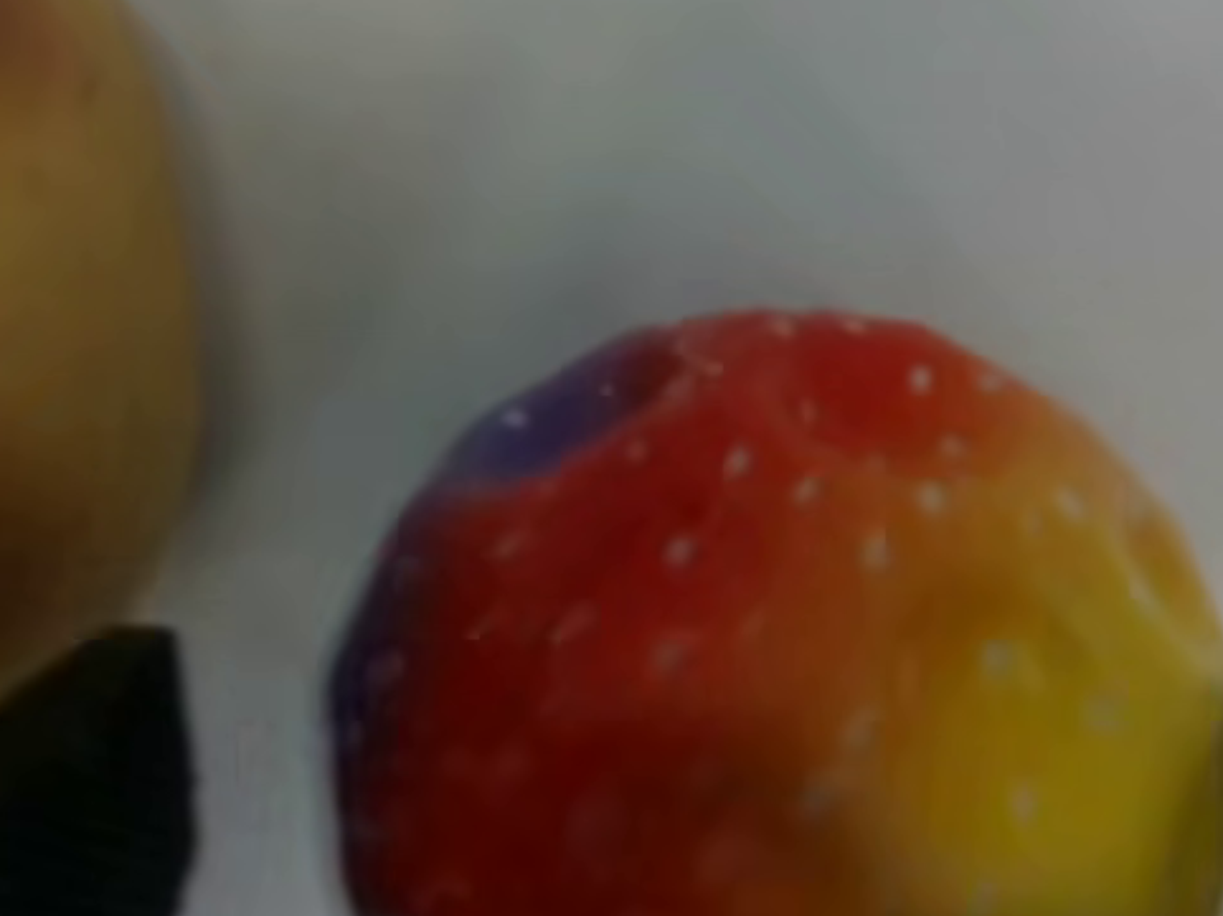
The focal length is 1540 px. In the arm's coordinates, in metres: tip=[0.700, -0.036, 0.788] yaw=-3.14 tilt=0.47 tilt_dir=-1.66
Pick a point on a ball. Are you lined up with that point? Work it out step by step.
Ball: at (800, 638)
Spot straight below the gripper: (760, 741)
Gap right in the image: about -0.001 m
Gap up in the image: about 0.011 m
Image right, in the arm's axes = (cos(yaw), sin(yaw)) = (cos(-3.14), sin(-3.14)) = (-1.000, -0.002)
Image up, in the arm's axes = (-sin(yaw), cos(yaw)) = (0.002, -1.000)
Move = gap right * image right + gap up * image up = -0.001 * (-1.000, -0.002) + 0.011 * (0.002, -1.000) = (0.001, -0.011) m
Goal = tip + move = (0.700, -0.036) + (0.001, -0.011) = (0.701, -0.047) m
Length of the move = sqrt(0.001^2 + (-0.011)^2) = 0.011 m
Lined up (within 0.02 m)? 0.011 < 0.02, so yes
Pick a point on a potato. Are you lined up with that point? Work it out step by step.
Potato: at (26, 381)
Spot straight below the gripper: (760, 741)
Gap right in the image: about -0.051 m
Gap up in the image: about 0.027 m
Image right, in the arm's axes = (cos(yaw), sin(yaw)) = (cos(-3.14), sin(-3.14)) = (-1.000, -0.002)
Image up, in the arm's axes = (-sin(yaw), cos(yaw)) = (0.002, -1.000)
Move = gap right * image right + gap up * image up = -0.051 * (-1.000, -0.002) + 0.027 * (0.002, -1.000) = (0.051, -0.027) m
Goal = tip + move = (0.700, -0.036) + (0.051, -0.027) = (0.751, -0.063) m
Length of the move = sqrt(0.051^2 + (-0.027)^2) = 0.058 m
Lined up (within 0.02 m)? 0.058 >= 0.02, so no
